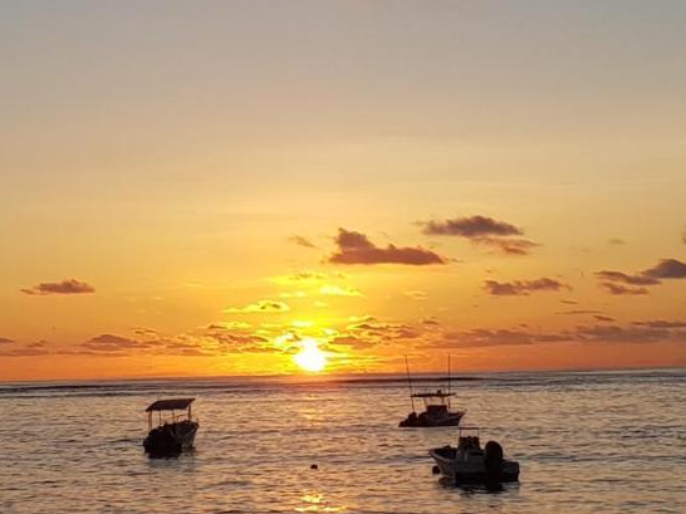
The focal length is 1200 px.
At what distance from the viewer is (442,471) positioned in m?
65.0

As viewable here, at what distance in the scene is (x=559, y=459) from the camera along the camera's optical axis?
79.3 meters

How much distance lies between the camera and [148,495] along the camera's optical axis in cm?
6080

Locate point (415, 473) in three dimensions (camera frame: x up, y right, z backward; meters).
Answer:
(-13.66, 4.57, -75.03)

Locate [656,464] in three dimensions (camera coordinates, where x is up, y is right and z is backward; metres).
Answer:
(-12.73, 19.24, -73.07)

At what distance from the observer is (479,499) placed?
56414 millimetres

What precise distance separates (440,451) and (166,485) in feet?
51.5

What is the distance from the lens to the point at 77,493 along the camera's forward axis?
61.9 meters

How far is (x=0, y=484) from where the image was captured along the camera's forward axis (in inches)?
2672

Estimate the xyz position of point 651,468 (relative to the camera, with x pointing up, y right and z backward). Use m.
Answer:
(-12.50, 18.25, -70.44)

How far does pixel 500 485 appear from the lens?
5972 centimetres

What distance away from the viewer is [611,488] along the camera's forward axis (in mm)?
59193

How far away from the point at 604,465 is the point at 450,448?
476 inches

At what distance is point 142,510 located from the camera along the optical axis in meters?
53.6
